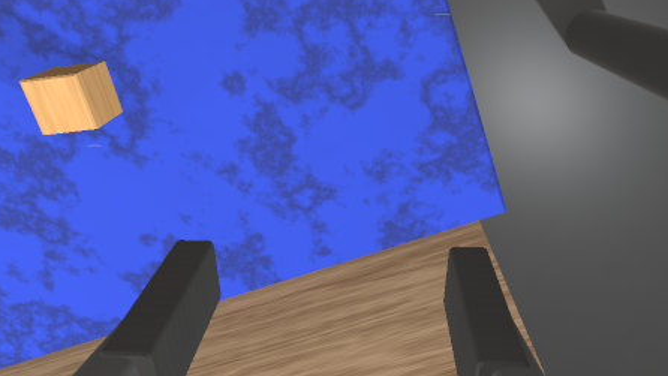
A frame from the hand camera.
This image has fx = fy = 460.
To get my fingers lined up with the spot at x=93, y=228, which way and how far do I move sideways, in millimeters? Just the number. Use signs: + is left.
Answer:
+166
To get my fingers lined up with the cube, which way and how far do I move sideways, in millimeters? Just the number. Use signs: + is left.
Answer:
+137
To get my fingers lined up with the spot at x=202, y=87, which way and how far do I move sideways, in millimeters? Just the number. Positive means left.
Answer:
+84
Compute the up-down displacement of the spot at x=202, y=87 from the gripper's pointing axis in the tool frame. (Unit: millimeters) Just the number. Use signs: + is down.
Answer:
-9
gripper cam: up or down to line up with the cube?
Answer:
up
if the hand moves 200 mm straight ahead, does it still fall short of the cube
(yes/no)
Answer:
no
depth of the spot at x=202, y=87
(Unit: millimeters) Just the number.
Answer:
250
